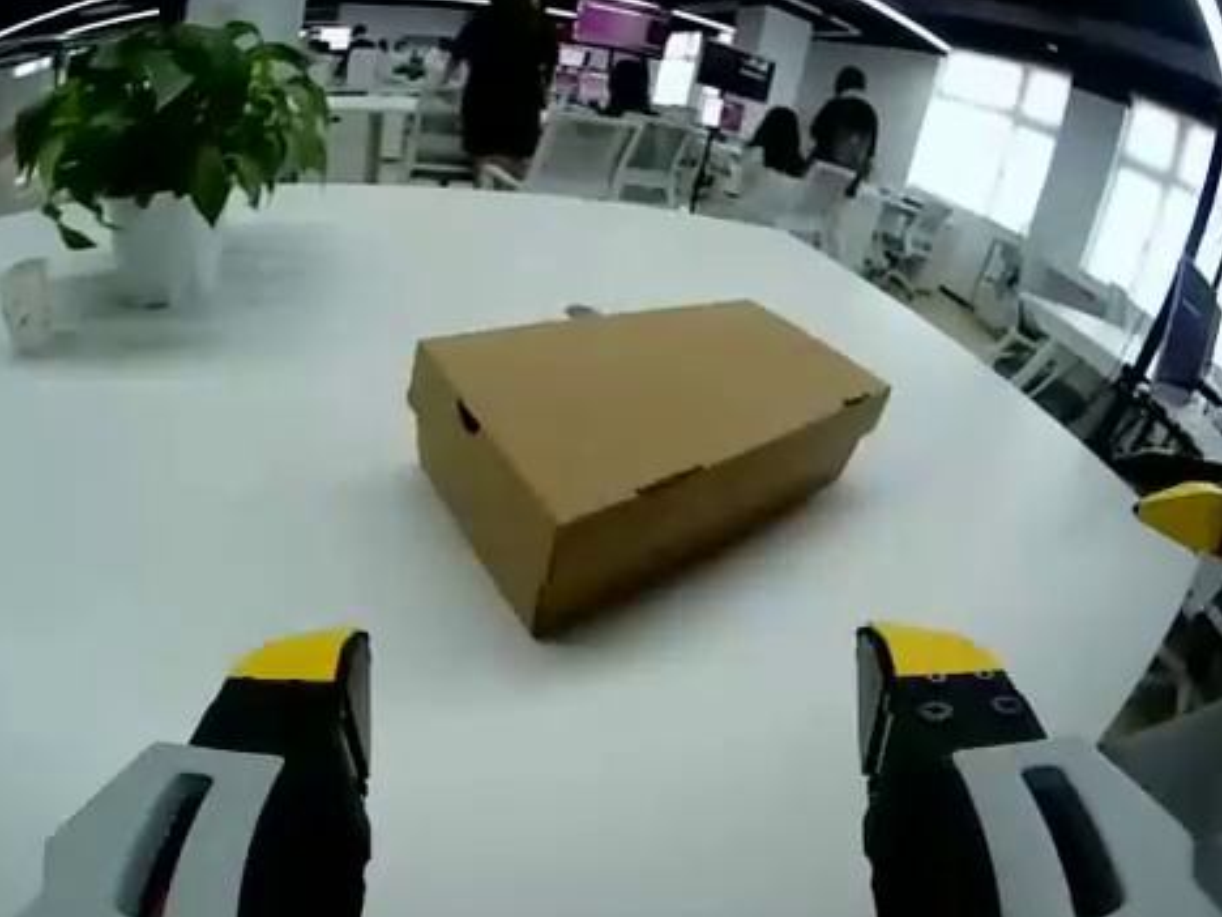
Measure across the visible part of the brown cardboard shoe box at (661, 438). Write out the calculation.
True size ≈ 16.0 cm
Endpoints: (598, 317), (717, 544)
Apparent size = √((717 - 598)² + (544 - 317)²) = 256 px
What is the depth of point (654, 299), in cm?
68.3
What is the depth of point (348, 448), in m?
0.341
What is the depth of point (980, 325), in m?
4.094
